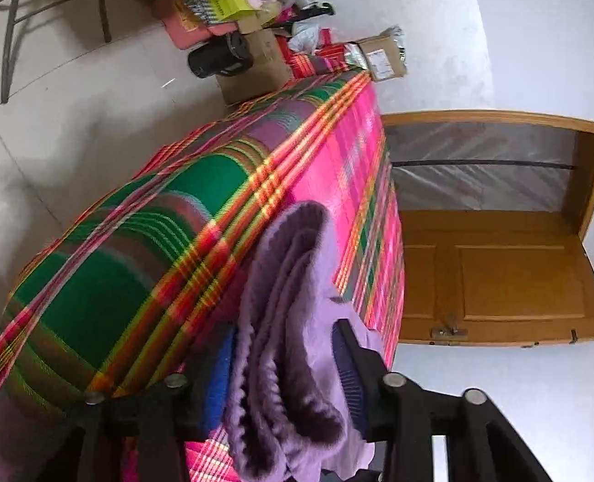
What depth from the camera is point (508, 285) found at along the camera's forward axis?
1.195 meters

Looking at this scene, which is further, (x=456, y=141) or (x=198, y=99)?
(x=456, y=141)

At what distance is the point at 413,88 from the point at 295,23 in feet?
2.064

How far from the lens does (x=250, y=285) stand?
134 mm

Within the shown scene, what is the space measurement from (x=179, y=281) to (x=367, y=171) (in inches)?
14.17

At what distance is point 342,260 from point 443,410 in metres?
0.224

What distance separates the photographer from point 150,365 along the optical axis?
0.277 feet

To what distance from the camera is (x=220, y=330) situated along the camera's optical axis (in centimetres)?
10.1

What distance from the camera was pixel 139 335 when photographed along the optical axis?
8.3 centimetres

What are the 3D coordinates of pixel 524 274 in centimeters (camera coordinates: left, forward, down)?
(-130.5, 120.5, 17.1)

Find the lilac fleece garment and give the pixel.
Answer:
[289, 320]

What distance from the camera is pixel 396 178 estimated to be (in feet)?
6.018

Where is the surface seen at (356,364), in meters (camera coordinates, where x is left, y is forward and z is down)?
(-0.020, 0.085, 0.040)

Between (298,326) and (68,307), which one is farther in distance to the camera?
(298,326)

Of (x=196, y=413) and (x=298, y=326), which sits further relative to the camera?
(x=298, y=326)

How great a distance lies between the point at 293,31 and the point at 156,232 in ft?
4.204

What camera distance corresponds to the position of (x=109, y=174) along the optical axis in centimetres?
67.3

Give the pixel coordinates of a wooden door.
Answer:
(509, 279)

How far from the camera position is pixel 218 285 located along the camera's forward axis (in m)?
0.121
